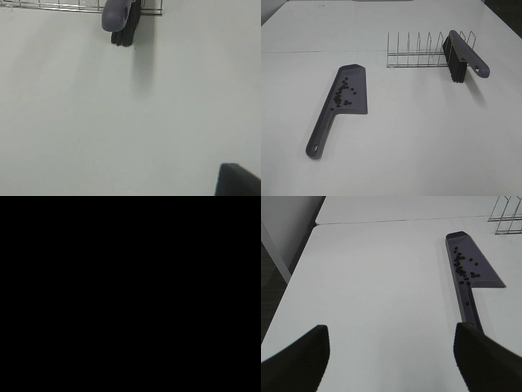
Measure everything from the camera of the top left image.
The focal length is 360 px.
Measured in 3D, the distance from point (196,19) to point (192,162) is 29.0cm.
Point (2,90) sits 50.4cm from the camera.
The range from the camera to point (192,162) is 43.6cm.
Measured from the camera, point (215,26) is 62.1cm away.
